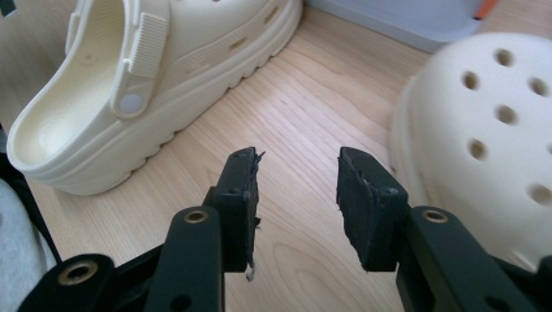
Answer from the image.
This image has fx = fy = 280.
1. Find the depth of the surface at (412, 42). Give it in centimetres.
21.9 cm.
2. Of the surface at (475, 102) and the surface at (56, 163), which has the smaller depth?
The surface at (475, 102).
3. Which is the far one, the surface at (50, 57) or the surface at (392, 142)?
The surface at (50, 57).
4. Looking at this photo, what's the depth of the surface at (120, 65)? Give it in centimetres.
17.4 cm.
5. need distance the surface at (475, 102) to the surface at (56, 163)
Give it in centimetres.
24.7 cm.
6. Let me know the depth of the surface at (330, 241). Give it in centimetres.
17.7 cm.
